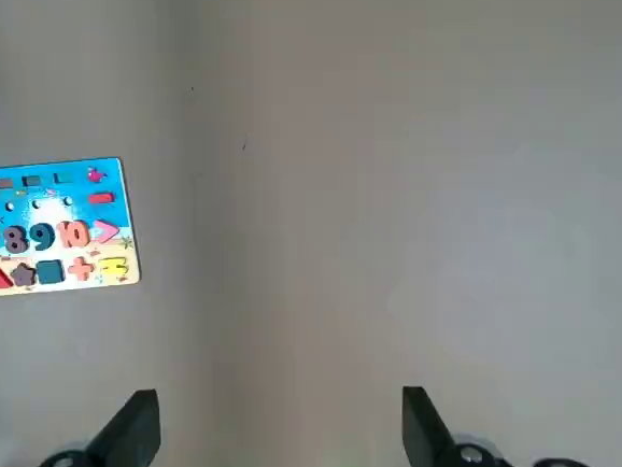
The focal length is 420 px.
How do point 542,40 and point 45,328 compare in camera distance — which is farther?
point 45,328

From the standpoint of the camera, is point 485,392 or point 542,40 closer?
point 542,40

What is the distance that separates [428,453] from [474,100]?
540mm

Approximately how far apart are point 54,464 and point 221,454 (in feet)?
2.068

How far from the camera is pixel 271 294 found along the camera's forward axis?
60.2 centimetres

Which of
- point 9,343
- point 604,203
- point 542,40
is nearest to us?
point 542,40

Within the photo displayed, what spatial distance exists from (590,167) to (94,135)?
2.224 feet

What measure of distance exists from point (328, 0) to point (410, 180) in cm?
25.4

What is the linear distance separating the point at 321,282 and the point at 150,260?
248 mm

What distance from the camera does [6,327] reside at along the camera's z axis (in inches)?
24.07

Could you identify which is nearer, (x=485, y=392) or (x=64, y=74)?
(x=64, y=74)

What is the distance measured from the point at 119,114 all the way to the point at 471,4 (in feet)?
1.579

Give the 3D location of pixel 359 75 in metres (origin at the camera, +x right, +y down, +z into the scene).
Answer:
(0.064, -0.207, 0.552)

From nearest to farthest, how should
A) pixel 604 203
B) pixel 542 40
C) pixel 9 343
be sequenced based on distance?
pixel 542 40
pixel 604 203
pixel 9 343

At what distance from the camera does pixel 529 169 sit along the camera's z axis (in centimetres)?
57.0

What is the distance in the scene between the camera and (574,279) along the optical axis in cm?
59.6

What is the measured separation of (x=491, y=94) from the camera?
55.4 cm

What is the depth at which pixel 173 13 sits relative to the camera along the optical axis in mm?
539

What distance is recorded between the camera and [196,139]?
22.28 inches

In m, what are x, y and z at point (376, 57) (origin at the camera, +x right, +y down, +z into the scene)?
(0.085, -0.229, 0.548)

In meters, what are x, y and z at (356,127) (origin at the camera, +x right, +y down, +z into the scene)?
(0.061, -0.142, 0.563)

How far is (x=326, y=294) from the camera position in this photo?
602 mm

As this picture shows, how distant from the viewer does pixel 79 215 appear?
0.579 metres
